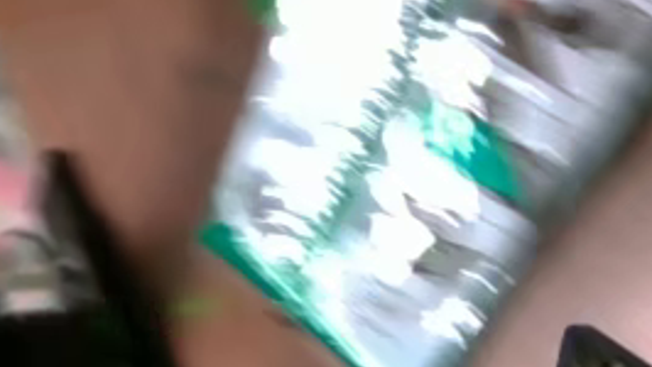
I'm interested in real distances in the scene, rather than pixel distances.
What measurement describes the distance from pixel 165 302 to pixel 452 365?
0.876ft

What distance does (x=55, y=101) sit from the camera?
0.732 metres

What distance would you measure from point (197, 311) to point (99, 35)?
266mm

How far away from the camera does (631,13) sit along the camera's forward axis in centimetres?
25.4

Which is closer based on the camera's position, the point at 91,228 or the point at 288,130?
the point at 288,130

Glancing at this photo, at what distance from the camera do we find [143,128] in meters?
0.584

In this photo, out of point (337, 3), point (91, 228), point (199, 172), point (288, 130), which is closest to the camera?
point (337, 3)

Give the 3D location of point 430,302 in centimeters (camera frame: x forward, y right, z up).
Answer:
(33.4, 4.1, -4.7)

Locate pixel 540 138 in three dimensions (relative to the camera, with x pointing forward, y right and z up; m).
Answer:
(0.282, 0.073, 0.016)

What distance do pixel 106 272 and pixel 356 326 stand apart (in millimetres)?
297

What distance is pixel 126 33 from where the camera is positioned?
609 mm

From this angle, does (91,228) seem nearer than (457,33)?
No

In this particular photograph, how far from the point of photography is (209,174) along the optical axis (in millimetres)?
510

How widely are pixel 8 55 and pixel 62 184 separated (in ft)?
0.860

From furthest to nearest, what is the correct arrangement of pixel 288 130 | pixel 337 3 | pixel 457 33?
1. pixel 288 130
2. pixel 337 3
3. pixel 457 33

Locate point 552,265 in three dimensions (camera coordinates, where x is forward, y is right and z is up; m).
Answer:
(0.312, 0.084, -0.030)

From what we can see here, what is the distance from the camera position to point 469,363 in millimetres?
343

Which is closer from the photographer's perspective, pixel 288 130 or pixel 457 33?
pixel 457 33

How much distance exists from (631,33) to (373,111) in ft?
0.322

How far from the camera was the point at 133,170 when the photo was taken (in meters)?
0.595

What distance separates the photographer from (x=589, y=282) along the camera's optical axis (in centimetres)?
30.0

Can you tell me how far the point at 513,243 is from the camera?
305mm

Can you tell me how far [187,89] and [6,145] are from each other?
0.683 metres
